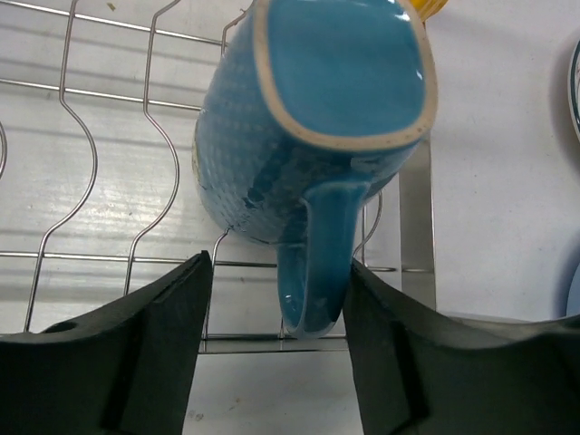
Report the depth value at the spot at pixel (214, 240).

22.8 cm

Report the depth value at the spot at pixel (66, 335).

6.9 cm

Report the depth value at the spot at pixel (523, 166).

30.4 cm

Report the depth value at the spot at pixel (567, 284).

29.6 cm

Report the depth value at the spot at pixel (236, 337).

22.2 cm

